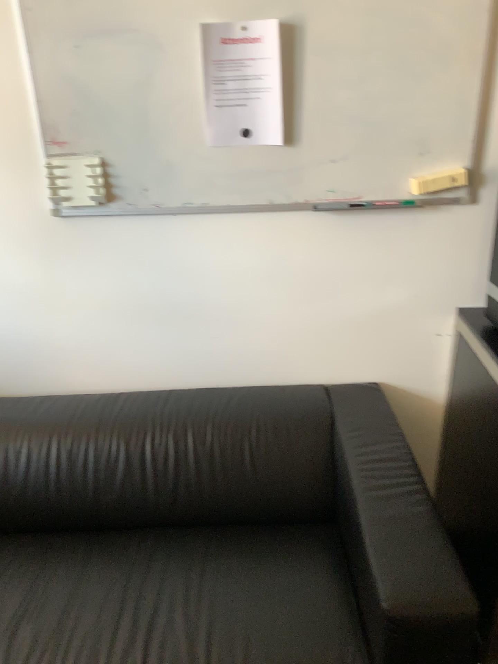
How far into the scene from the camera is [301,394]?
5.98 feet

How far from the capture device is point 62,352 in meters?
1.83

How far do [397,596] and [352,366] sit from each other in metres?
0.84

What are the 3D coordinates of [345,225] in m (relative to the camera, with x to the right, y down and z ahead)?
(0.29, -0.29, 1.62)

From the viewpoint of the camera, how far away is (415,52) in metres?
1.40

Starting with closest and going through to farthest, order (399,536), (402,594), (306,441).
1. (402,594)
2. (399,536)
3. (306,441)

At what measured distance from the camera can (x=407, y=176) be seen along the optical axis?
1.53 m

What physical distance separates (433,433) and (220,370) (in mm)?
770

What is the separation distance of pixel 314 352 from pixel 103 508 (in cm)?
81

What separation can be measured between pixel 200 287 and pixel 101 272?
1.01ft

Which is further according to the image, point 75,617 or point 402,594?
point 75,617

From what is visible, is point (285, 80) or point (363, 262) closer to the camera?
point (285, 80)

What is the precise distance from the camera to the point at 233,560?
4.81ft

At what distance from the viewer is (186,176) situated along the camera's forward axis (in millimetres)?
1558

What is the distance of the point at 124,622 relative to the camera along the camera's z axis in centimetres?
128

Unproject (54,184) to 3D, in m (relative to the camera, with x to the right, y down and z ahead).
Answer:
(-0.56, -0.40, 1.58)

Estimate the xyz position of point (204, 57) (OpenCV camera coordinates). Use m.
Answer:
(-0.11, -0.69, 1.42)

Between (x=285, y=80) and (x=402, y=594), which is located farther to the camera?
(x=285, y=80)

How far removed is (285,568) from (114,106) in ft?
4.28

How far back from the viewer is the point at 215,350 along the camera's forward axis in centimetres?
181

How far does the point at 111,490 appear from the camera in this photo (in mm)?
1626

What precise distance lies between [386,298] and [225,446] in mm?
669

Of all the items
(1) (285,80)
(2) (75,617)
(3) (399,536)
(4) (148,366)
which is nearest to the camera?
(3) (399,536)
